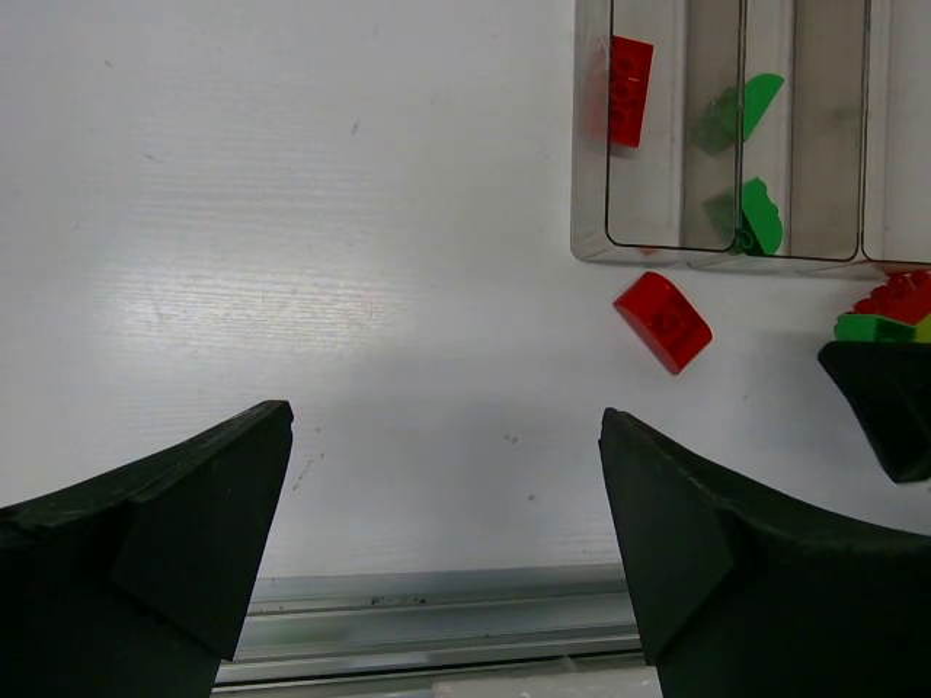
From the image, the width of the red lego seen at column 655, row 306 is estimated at 36 millimeters.
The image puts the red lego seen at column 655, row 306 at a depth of 350 millimeters.
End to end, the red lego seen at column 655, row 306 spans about 59 millimeters.
